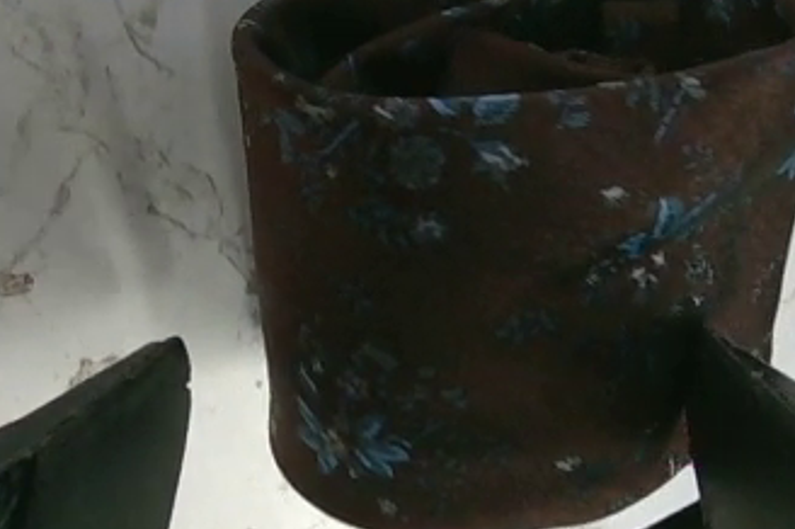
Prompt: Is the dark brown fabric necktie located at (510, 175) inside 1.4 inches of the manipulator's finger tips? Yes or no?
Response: No.

